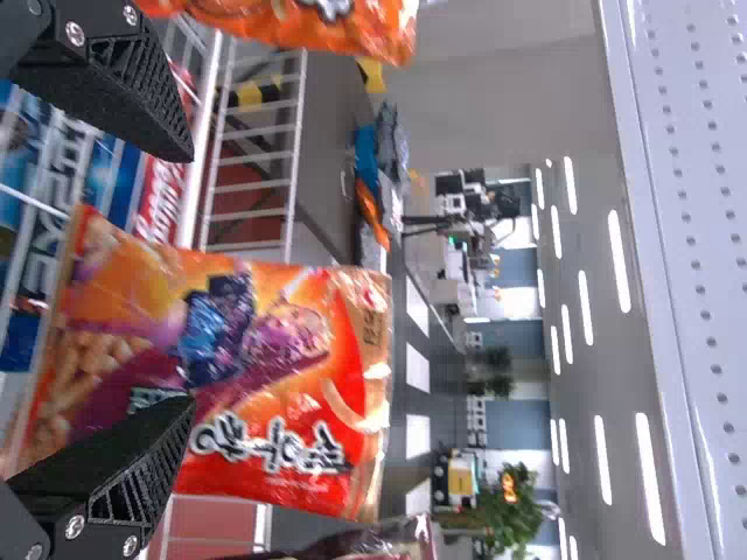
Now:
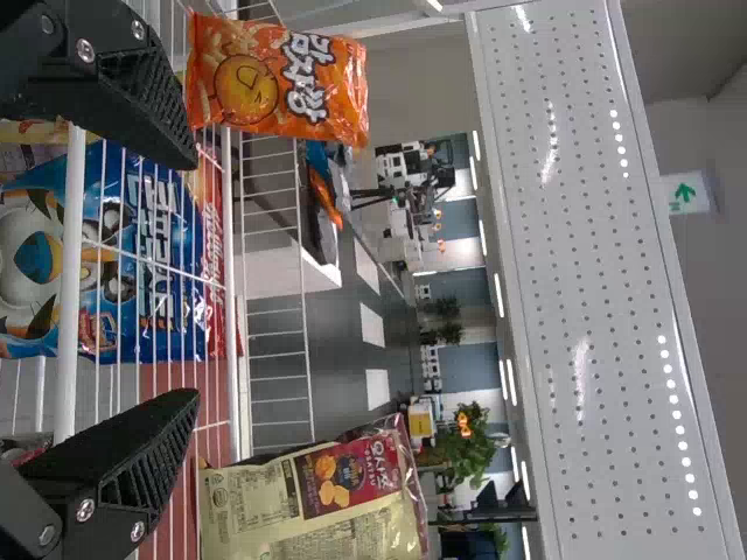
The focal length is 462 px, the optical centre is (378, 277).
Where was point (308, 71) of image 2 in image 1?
out of view
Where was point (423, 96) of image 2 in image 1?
[490, 116]
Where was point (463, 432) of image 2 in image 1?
[508, 495]
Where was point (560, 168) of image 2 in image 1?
out of view
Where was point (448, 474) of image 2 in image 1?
[488, 541]
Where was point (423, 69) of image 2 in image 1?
[492, 86]
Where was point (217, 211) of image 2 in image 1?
hidden
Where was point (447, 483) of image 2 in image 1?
[486, 551]
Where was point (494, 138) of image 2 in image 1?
[622, 50]
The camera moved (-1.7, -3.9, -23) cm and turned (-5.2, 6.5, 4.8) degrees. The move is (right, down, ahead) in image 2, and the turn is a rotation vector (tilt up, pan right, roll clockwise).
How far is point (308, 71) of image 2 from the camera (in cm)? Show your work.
Match in image 1: out of view, so can't triangulate
Estimated depth ≈ 56.2 cm
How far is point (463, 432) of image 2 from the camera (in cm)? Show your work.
Match in image 1: (508, 495)
Lens distortion: small
With the camera's turn undone = (508, 495) rotated by (5.2, -6.5, -4.8) degrees = (464, 432)
Parallax in x = 464 - 463 = 1 px, too small to triangulate
Estimated depth ≈ 734.1 cm
